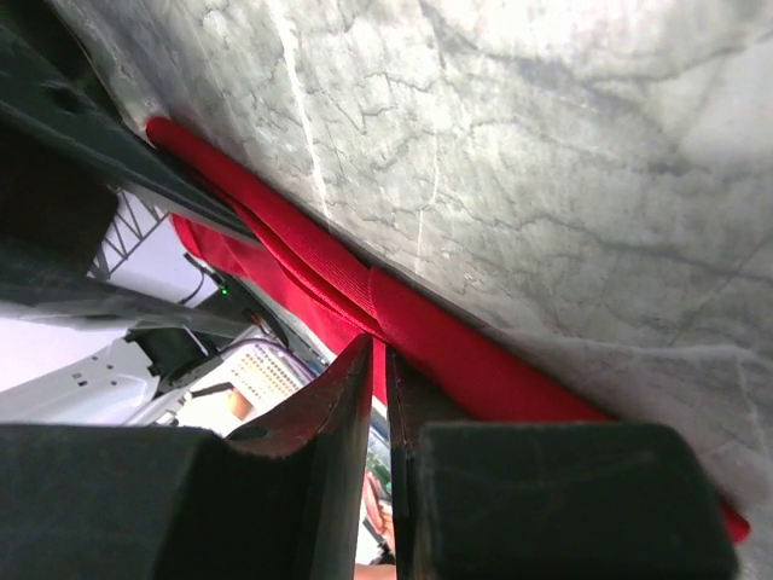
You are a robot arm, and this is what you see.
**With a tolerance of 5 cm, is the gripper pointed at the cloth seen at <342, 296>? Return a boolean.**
True

